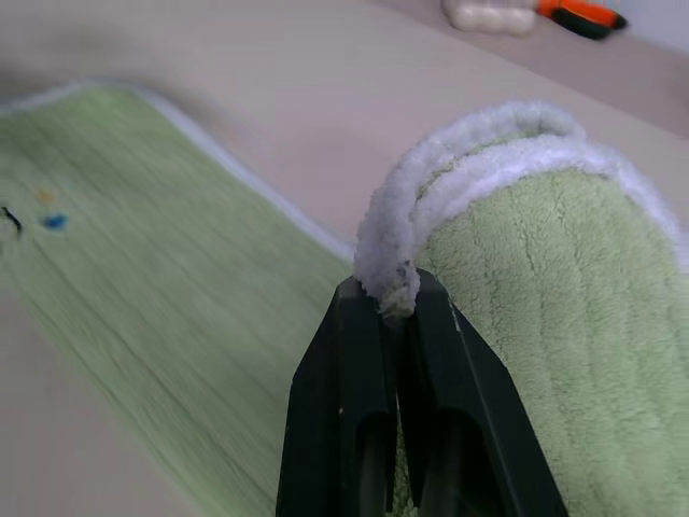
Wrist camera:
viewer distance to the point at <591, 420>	4 inches
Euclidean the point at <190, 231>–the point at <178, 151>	3 inches
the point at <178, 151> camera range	10 inches
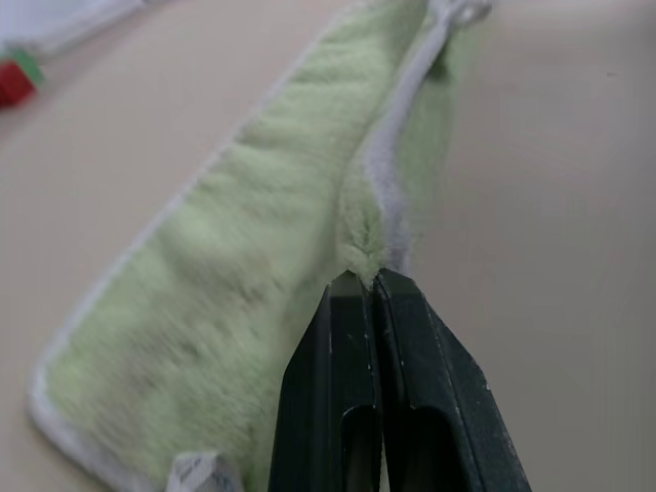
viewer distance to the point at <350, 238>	4 inches
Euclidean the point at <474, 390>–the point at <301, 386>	1 inch
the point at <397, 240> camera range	4 inches
